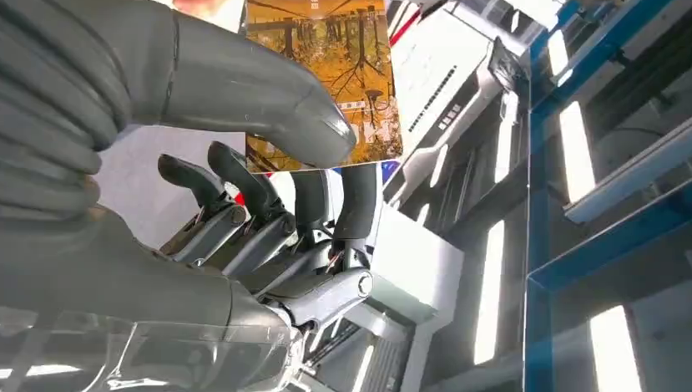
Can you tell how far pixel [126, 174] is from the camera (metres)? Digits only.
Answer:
2.068
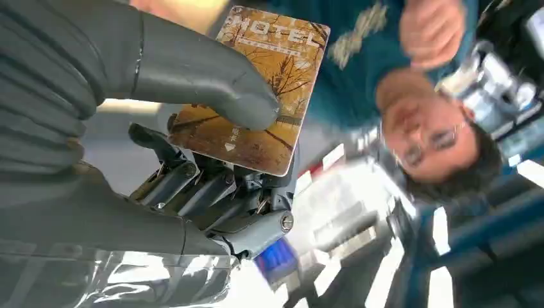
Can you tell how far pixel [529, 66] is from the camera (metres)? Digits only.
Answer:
1.372
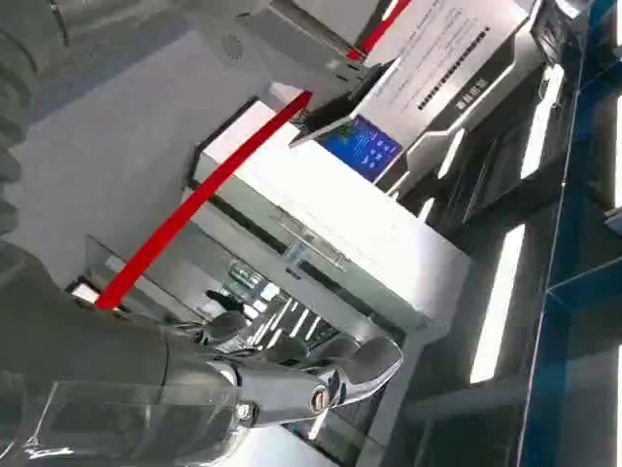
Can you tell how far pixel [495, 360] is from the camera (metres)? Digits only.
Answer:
2.717
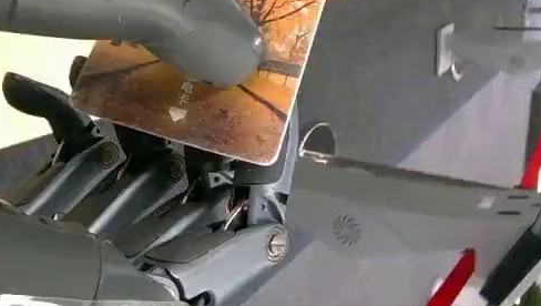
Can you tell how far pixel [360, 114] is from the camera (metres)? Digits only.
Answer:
2.551
